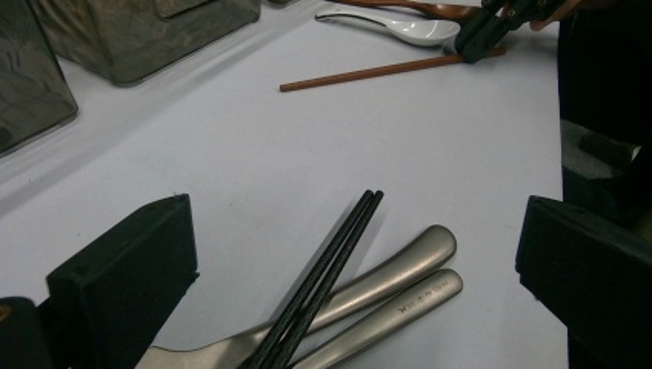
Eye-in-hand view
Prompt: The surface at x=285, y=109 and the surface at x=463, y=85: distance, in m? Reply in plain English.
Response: The distance separating the surface at x=285, y=109 and the surface at x=463, y=85 is roughly 0.163 m.

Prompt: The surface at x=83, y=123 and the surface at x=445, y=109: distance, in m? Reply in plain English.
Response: The distance separating the surface at x=83, y=123 and the surface at x=445, y=109 is roughly 0.237 m.

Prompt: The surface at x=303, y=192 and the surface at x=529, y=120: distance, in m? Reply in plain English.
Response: The distance separating the surface at x=303, y=192 and the surface at x=529, y=120 is roughly 0.205 m.

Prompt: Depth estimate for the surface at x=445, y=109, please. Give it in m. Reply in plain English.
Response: Along the camera's viewing axis, the surface at x=445, y=109 is 0.254 m out.

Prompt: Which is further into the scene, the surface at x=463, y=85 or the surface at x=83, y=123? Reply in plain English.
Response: Between the surface at x=463, y=85 and the surface at x=83, y=123, the one lying at greater depth is the surface at x=463, y=85.

